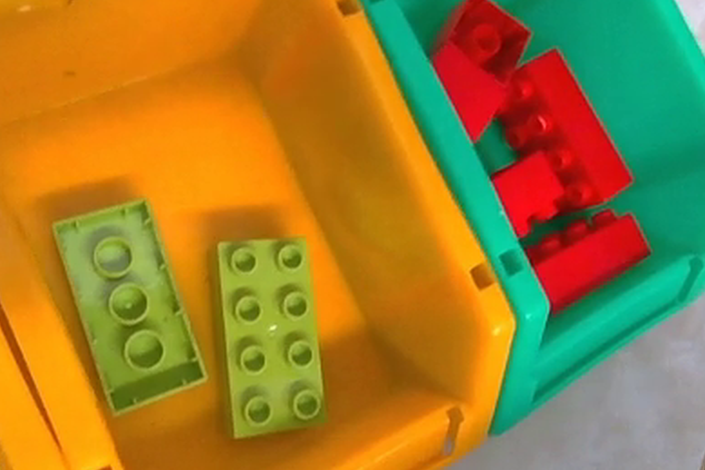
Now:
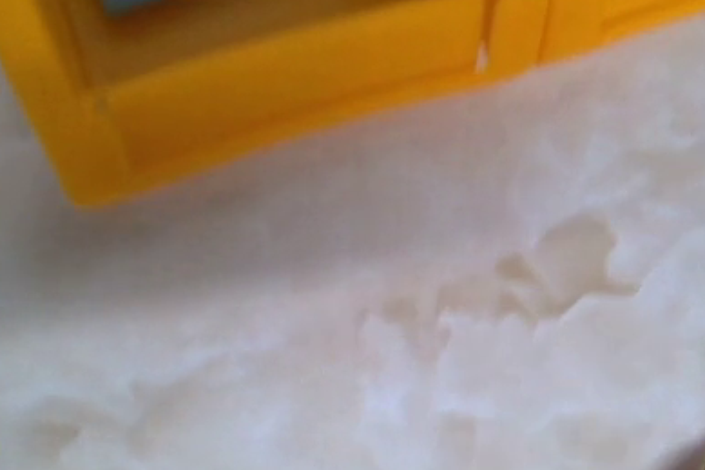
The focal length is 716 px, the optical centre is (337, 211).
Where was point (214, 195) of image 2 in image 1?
out of view
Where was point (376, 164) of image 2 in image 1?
out of view
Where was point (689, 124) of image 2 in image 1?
out of view
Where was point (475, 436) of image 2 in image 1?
out of view
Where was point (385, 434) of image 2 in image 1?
out of view
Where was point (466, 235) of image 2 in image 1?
out of view
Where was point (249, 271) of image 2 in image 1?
out of view
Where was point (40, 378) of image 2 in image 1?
out of view
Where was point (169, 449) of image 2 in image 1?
out of view
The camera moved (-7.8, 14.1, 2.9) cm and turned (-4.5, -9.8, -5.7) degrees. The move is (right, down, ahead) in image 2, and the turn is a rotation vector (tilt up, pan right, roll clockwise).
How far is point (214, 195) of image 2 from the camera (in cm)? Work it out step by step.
Same point in image 1: out of view, so can't triangulate
Depth: about 19.5 cm
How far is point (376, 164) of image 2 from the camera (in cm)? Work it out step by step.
Same point in image 1: out of view, so can't triangulate
Depth: about 20.5 cm
